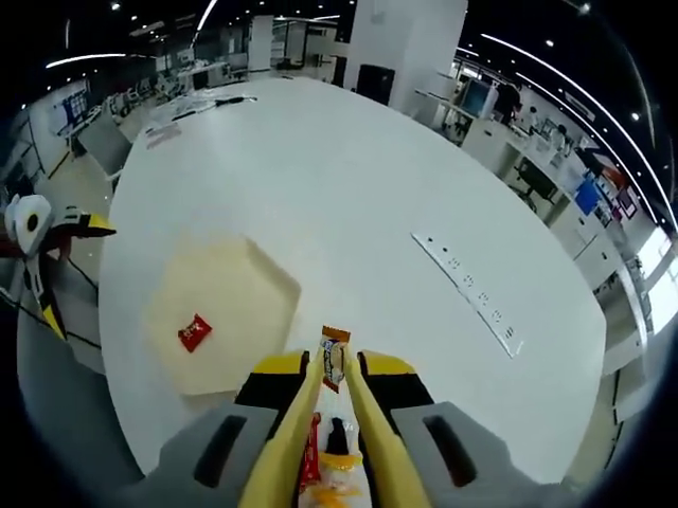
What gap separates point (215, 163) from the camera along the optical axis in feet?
1.52

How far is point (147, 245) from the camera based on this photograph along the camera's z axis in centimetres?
30.2

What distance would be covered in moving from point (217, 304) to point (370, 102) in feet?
3.85

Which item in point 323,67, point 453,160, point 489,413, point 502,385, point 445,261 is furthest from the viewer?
point 323,67

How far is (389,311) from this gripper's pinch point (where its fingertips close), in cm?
18.4

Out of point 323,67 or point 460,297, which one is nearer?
point 460,297

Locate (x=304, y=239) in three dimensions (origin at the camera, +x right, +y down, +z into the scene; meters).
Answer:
(-0.049, -0.025, 0.355)

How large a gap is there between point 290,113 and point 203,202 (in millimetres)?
549

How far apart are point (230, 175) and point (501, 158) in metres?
2.29

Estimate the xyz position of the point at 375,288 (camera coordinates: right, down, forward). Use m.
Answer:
(0.058, 0.048, 0.318)

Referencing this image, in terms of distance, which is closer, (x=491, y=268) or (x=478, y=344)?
(x=478, y=344)

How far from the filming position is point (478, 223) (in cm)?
45.5

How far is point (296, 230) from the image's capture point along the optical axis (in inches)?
14.36

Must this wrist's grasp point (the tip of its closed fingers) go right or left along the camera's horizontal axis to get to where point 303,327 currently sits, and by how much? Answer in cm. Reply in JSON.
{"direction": "left", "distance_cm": 5.2}

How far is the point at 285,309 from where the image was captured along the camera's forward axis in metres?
0.27

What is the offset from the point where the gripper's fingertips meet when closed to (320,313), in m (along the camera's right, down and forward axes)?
(-0.031, 0.021, 0.157)

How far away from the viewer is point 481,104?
1.41 metres

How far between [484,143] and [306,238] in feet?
7.07

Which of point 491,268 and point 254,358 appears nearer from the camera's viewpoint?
point 254,358

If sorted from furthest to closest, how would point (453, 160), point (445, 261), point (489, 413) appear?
point (453, 160)
point (445, 261)
point (489, 413)

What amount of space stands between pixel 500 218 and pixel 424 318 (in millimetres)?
428

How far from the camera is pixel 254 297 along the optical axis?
279 mm

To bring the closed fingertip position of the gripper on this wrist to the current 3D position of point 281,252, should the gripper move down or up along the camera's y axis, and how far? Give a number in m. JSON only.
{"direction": "up", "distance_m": 0.059}

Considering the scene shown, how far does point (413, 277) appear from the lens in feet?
1.11

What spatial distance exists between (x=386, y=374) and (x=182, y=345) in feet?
0.88

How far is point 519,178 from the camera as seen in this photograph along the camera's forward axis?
2.11 m

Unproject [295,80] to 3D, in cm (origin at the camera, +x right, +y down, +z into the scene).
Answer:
(-28.3, -121.9, 119.9)
